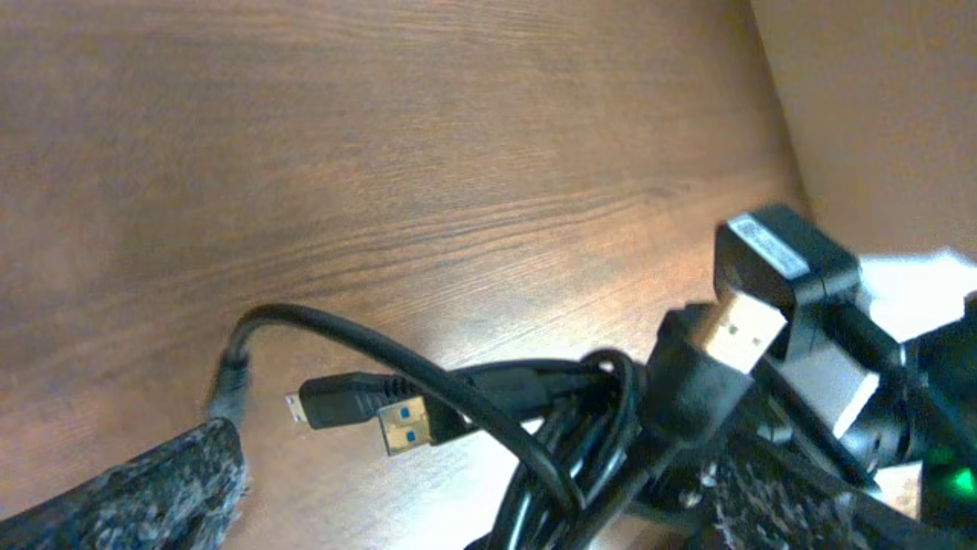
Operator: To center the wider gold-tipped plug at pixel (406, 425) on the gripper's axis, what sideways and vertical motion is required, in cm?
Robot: 3.1 to the left, then 6.2 down
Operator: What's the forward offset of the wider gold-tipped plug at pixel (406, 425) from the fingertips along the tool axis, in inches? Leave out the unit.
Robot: 2.9
